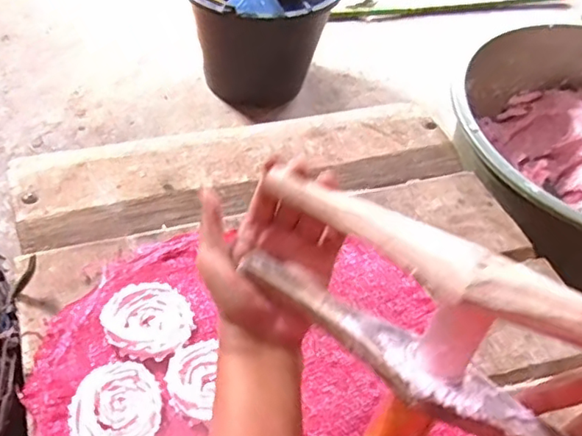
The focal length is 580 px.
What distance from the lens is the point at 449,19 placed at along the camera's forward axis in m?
1.540

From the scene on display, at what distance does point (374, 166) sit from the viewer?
0.691 m

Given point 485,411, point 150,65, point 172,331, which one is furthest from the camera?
point 150,65

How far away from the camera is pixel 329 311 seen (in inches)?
15.40

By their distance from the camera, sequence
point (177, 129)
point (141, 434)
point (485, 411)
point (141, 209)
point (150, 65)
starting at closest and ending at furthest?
point (485, 411) → point (141, 434) → point (141, 209) → point (177, 129) → point (150, 65)

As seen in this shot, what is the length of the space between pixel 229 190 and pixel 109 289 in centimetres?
17.7

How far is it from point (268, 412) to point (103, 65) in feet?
3.637

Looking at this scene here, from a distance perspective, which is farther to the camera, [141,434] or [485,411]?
[141,434]

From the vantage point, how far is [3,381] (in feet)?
1.523

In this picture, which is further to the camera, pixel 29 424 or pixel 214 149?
pixel 214 149

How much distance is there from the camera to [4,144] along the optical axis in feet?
3.565

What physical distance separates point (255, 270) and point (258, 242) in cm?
3.4

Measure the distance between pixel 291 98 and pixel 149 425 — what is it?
919mm

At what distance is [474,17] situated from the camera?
5.081 feet

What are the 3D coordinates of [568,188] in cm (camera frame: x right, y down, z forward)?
(40.2, -4.2, 88.0)

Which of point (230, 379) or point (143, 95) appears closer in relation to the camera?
point (230, 379)

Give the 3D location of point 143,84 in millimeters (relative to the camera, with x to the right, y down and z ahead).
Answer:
(-320, -289, 1251)

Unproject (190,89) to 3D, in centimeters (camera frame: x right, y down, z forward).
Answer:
(-21.6, -27.7, 125.0)

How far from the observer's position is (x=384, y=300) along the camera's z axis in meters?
0.543

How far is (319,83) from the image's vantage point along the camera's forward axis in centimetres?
131.4

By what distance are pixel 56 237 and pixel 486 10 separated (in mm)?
1342

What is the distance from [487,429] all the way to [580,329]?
0.277 feet

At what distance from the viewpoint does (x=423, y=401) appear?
35.3 cm
